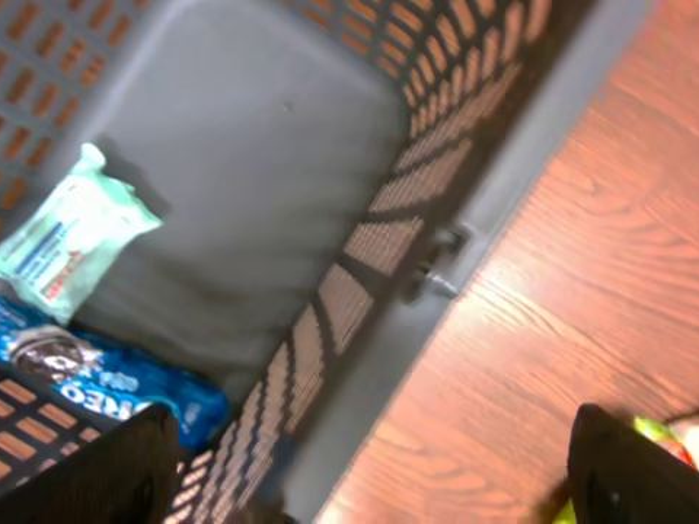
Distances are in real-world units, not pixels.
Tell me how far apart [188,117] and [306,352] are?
0.234 meters

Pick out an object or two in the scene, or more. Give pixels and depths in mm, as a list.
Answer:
- blue cookie pack [91,382]: 355 mm
- basket [363,384]: 141 mm
- pale green packet [66,249]: 350 mm

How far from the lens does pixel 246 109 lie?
0.383m

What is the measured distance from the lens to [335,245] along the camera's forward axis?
383 mm

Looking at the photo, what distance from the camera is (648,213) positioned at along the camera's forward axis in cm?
42.4

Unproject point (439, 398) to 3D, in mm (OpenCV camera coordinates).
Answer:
(81, 122, 421)

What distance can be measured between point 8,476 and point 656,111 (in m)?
0.576

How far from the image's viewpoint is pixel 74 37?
0.327 m

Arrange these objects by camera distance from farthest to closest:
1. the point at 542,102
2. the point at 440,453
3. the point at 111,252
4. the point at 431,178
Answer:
the point at 440,453
the point at 111,252
the point at 431,178
the point at 542,102

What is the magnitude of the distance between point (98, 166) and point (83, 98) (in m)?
0.053

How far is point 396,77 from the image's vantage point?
0.362 metres

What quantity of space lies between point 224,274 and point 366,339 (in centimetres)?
26.2

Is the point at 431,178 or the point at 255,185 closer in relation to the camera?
the point at 431,178

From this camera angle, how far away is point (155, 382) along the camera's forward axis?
0.357 m

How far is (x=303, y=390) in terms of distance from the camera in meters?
0.197

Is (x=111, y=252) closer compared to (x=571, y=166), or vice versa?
(x=111, y=252)

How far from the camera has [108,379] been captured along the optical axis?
1.174 ft

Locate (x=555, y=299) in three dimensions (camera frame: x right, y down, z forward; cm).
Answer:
(18.8, 3.4, 42.3)
